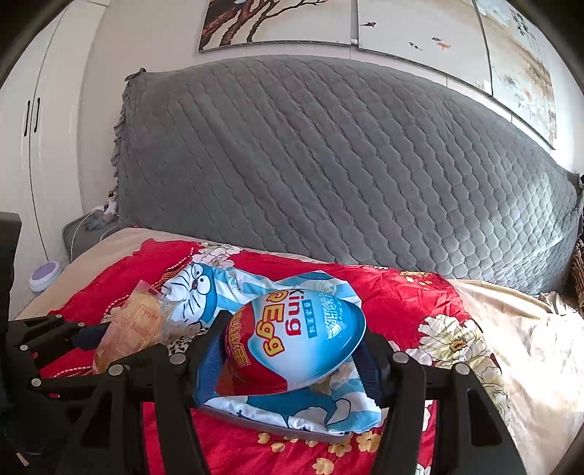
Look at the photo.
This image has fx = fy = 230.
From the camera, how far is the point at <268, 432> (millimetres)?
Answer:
Estimated at 187 mm.
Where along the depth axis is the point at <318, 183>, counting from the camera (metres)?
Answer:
The camera is 0.533 m from the point at <318, 183>.
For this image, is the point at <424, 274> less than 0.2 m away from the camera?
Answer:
no
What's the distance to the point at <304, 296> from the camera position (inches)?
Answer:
About 3.5 in.
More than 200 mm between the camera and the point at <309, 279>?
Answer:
yes
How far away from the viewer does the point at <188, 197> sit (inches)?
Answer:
About 23.3 in from the camera.
